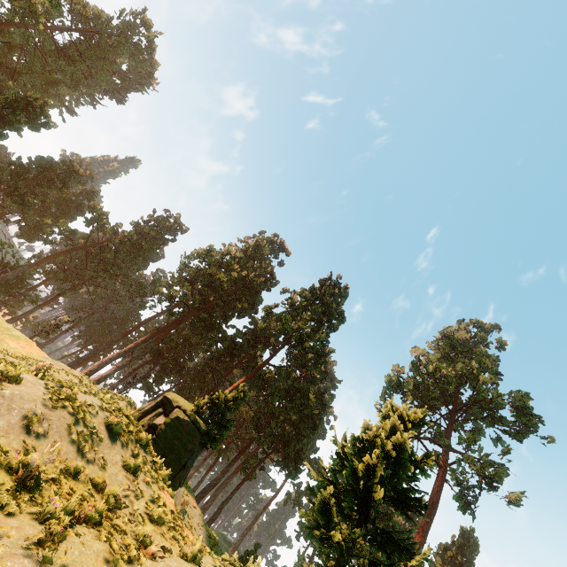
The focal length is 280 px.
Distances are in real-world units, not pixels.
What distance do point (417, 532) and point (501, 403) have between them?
65.3 feet

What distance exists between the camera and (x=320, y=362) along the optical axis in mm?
33188

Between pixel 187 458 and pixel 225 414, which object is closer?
pixel 187 458

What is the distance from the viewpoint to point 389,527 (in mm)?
42188

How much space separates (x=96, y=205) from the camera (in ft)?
162

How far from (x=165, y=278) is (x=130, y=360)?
47059 millimetres

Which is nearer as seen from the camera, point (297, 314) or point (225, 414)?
point (225, 414)

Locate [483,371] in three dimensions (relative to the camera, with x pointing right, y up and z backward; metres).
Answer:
(37.55, -16.57, -53.28)

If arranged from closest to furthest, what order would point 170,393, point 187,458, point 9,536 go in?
1. point 9,536
2. point 187,458
3. point 170,393

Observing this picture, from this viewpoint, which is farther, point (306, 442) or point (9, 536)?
point (306, 442)

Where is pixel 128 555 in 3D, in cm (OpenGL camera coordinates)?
(-301, -527, -548)

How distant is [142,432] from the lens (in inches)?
451

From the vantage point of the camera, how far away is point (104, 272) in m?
51.4

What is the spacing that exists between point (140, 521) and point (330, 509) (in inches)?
267

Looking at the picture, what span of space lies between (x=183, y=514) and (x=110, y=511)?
62.0 ft

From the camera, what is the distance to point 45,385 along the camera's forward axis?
9.30 m

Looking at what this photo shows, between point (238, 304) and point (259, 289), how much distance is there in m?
6.65

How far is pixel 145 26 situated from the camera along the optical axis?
56.9 meters

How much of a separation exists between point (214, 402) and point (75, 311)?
2468 inches

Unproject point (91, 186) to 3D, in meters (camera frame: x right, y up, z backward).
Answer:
(-39.66, 20.06, -58.62)

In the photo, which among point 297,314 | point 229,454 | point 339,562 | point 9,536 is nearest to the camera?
point 9,536

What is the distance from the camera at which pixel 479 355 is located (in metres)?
50.7

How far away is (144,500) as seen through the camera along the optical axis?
8391 mm
